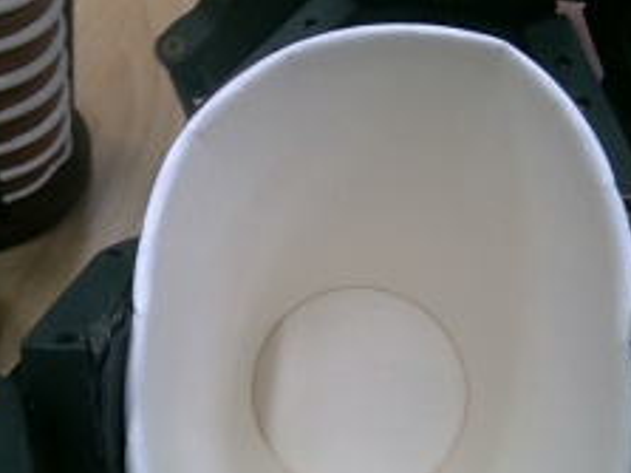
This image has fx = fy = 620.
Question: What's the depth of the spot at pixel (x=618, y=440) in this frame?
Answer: 7.4 cm, roughly.

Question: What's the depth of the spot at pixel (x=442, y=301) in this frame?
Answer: 12.5 cm, roughly.

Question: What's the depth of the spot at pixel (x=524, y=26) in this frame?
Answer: 13.6 cm, roughly.

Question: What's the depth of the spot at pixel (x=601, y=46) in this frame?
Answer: 14.1 cm, roughly.

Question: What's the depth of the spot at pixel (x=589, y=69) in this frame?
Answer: 13.7 cm, roughly.

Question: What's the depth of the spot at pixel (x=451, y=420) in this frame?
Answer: 12.5 cm, roughly.

